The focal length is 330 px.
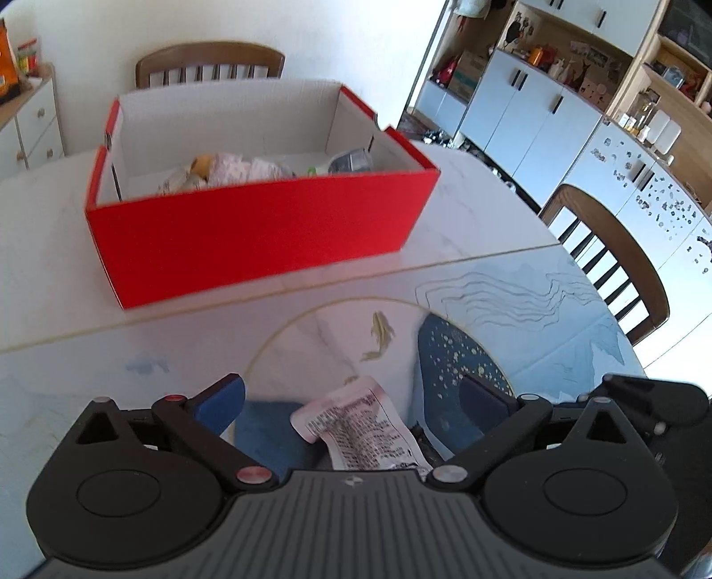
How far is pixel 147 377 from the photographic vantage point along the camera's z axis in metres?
0.20

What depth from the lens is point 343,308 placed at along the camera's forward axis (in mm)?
291

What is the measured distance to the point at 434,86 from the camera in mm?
2432

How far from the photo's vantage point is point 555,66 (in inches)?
64.35

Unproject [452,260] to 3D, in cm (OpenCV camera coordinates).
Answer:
(11.6, -4.2, 37.5)

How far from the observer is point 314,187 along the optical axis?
222 millimetres

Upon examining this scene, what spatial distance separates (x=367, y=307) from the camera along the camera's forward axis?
29.8 cm

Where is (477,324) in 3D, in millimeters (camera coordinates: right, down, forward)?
(128, 29, 323)

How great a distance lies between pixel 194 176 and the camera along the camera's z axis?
27.8 centimetres

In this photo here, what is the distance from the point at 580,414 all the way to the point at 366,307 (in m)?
0.23

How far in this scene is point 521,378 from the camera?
0.966ft

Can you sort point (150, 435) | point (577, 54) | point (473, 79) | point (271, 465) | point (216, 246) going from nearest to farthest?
point (150, 435), point (271, 465), point (216, 246), point (577, 54), point (473, 79)

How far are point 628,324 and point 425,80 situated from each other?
2.58m

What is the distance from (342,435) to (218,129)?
0.36 meters

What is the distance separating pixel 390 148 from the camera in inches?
12.41

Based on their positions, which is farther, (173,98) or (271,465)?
(173,98)

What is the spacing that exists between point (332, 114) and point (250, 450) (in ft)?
1.30

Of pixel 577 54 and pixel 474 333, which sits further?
pixel 577 54

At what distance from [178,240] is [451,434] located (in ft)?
0.82

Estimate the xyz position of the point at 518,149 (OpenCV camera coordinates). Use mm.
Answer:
(1154, -1021, 1948)

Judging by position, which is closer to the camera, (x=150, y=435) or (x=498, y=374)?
(x=150, y=435)

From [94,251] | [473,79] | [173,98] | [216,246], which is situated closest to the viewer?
[216,246]

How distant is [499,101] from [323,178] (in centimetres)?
242.4
